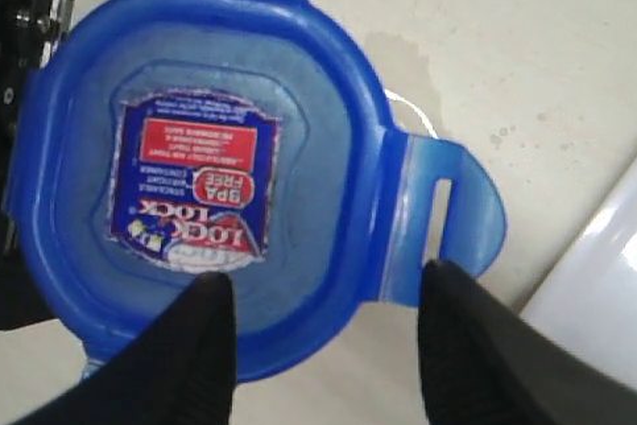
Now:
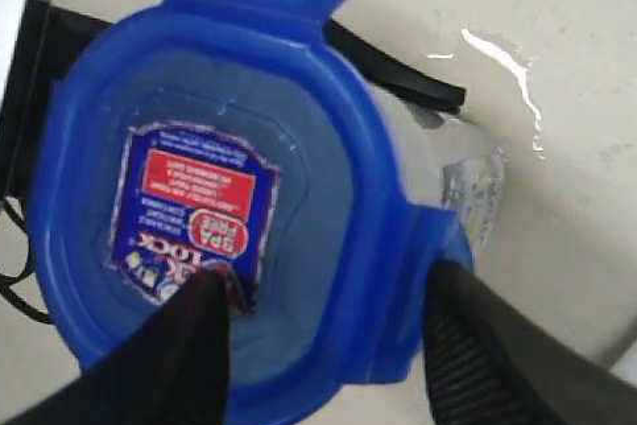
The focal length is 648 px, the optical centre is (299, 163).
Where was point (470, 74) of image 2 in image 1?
hidden
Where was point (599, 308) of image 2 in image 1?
[498, 273]
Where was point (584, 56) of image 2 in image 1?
[472, 51]
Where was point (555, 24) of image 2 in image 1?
[446, 24]
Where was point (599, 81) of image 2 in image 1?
[485, 73]
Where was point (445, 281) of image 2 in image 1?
on the gripper
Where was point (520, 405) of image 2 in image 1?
on the gripper
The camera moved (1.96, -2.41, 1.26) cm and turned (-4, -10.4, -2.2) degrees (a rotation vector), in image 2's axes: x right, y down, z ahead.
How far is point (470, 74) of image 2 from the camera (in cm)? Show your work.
Match in image 1: hidden, so can't triangulate
Depth by eye ≈ 28.2 cm
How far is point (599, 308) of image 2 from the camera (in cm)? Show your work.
Match in image 1: (498, 273)
Lens distortion: small
With the camera's turn undone = (498, 273) rotated by (4, 10.4, 2.2) degrees = (629, 244)
Parallax in y = 244 - 308 = -64 px
Pixels from centre = 244 - 163 = 81 px
Depth = (focal length × move down - pixels from centre × move ahead) / parallax = (648 × (-2.41) - 81 × 1.26) / (-64) = (-1561.68 - 102.06) / (-64) = -1663.74 / (-64) = 26.0 cm
